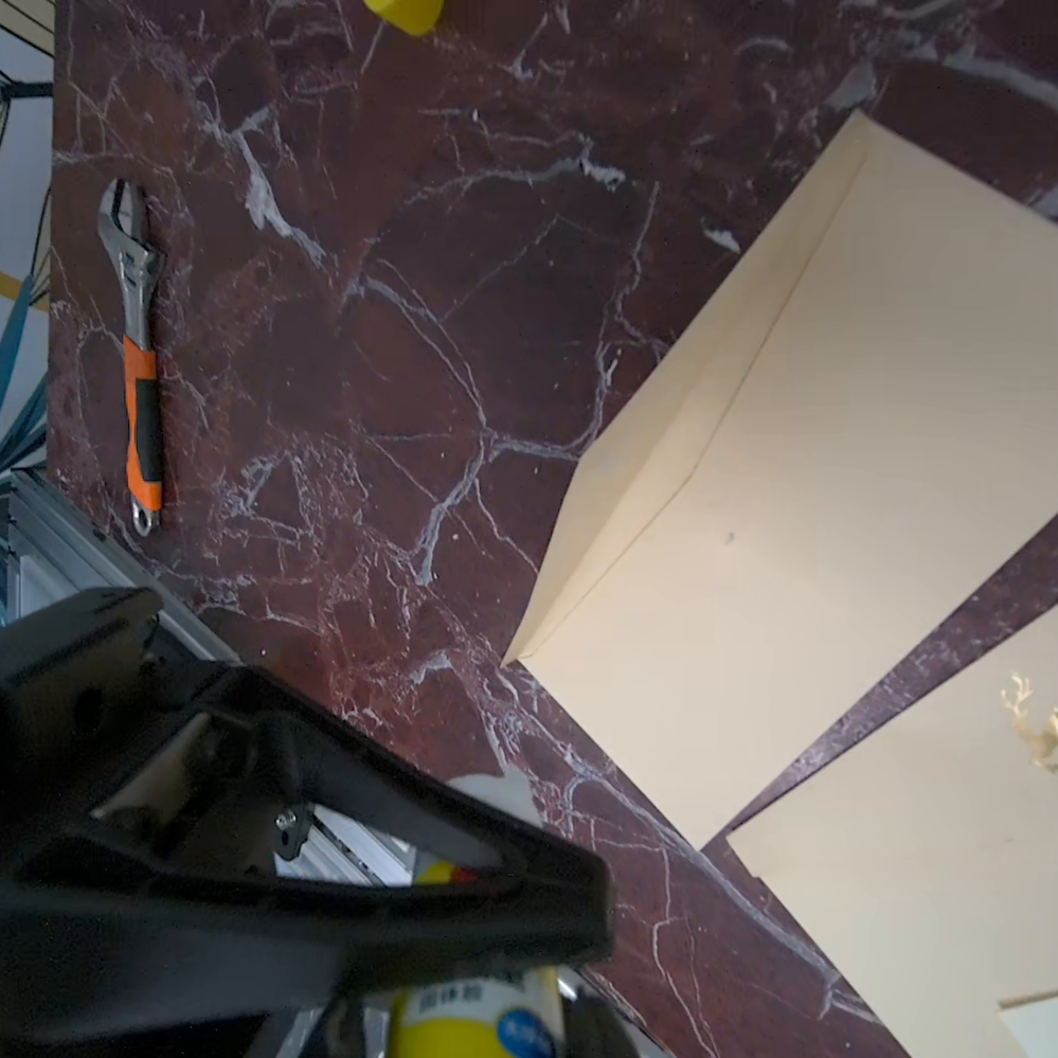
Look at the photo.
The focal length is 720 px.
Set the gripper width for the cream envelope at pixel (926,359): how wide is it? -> 123 mm
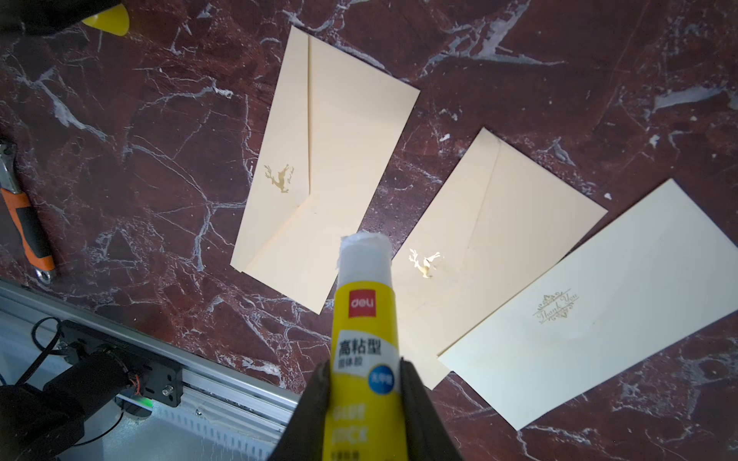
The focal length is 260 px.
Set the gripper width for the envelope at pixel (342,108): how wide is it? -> 109 mm
